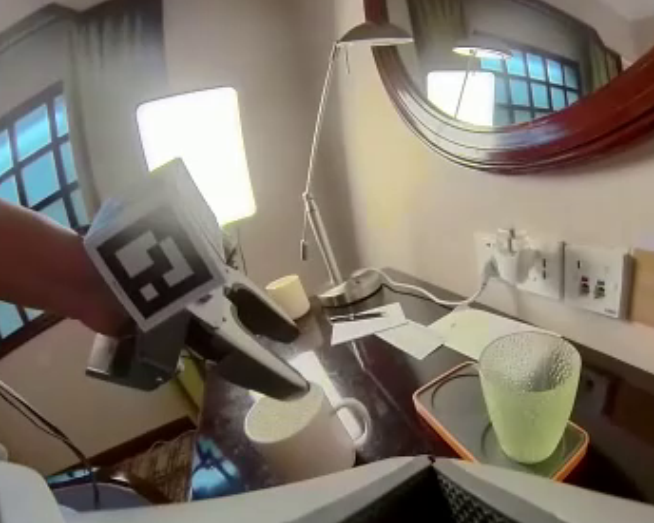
sensor-to-pixel <367, 394> distance: 0.36 meters
sensor-to-pixel <175, 398> distance: 1.50 meters
sensor-to-pixel <333, 238> distance: 1.32 meters
sensor-to-pixel <567, 179> distance: 0.27 meters
sensor-to-pixel <288, 242> distance: 1.26 meters
sensor-to-pixel <348, 387> distance: 0.40 meters
point-to-point distance pixel <348, 387>–pixel <303, 168>: 1.02 meters
